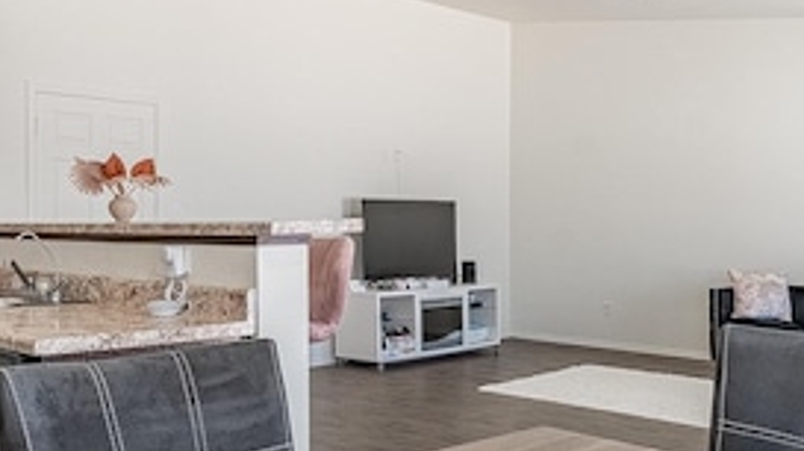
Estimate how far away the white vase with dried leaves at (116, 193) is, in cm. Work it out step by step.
Endpoints: (75, 158), (135, 218)
Real size: about 28.6 cm
Size in the image = sqrt((135 - 75)^2 + (218 - 158)^2) = 85 px
Focal length: about 980 px
Depth = focal length * real size / size in the image = 980 * 28.6 / 85 = 329.7 cm
